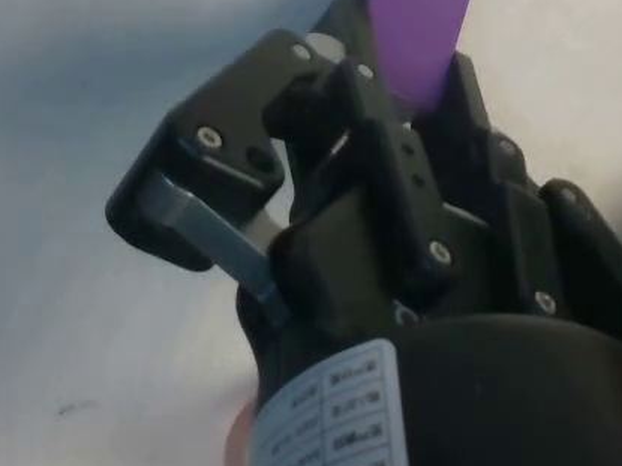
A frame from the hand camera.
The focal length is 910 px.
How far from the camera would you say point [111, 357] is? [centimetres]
Looks like 34.4 cm.
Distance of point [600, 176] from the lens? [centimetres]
The depth is 32.0 cm.
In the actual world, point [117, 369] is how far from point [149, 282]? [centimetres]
Straight line: 4.5 cm.
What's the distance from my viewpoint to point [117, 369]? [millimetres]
The depth is 348 mm.
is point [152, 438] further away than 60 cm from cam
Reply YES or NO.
NO
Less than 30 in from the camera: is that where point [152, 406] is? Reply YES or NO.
YES
